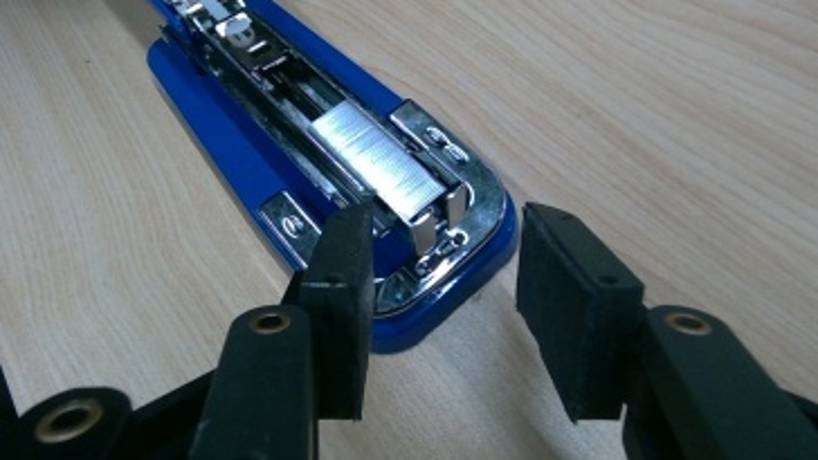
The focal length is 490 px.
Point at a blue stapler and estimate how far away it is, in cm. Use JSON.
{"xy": [317, 144], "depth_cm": 11.5}
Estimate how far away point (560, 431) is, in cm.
11.1
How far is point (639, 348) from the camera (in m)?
0.067
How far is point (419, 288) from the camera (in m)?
0.115
